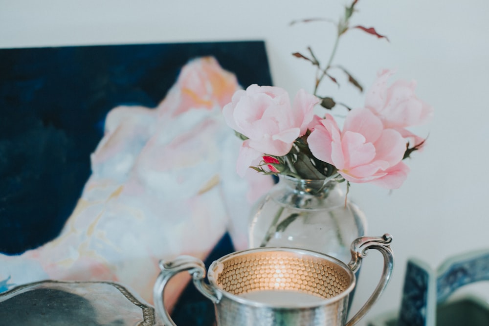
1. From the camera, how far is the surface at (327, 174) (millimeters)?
~509 millimeters
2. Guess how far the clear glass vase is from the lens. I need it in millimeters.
~520 millimeters
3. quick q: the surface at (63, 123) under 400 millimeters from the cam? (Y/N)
N
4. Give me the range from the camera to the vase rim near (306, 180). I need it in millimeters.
~513 millimeters
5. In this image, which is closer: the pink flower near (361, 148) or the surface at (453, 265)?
The pink flower near (361, 148)
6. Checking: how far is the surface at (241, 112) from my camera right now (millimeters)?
~459 millimeters
